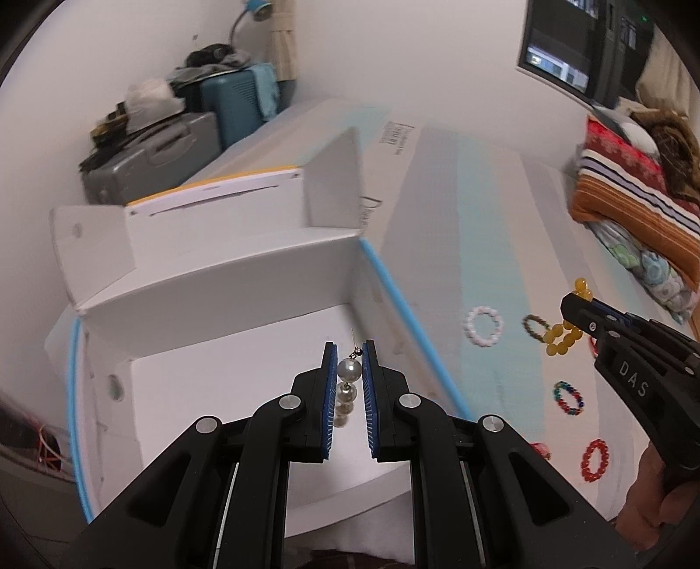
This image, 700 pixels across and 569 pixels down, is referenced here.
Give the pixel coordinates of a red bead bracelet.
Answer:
(595, 459)

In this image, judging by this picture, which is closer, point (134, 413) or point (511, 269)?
point (134, 413)

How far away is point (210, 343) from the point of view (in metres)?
0.306

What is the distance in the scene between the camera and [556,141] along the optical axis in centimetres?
80.7

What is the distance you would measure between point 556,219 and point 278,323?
87.5 centimetres

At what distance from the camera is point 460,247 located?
0.490 m

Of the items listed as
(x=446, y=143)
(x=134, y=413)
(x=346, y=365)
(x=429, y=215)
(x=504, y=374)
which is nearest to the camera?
(x=346, y=365)

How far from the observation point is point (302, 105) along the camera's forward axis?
3.177ft

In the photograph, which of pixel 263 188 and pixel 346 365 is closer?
pixel 346 365

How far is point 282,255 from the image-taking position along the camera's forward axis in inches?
10.15

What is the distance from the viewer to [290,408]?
0.073 metres

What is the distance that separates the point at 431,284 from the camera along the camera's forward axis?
413 mm

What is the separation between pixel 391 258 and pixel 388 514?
0.377m

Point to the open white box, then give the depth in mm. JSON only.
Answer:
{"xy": [245, 280], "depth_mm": 261}

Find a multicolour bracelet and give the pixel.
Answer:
(568,397)

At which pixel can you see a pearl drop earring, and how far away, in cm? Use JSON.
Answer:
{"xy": [347, 372], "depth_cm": 12.1}

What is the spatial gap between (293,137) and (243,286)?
2.336ft

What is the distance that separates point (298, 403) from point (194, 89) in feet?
3.408

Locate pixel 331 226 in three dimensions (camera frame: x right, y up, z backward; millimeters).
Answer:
(-23, 85, -368)

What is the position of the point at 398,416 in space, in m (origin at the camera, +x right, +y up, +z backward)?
(0.015, -0.038, -0.073)

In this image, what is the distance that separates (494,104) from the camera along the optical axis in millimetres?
822
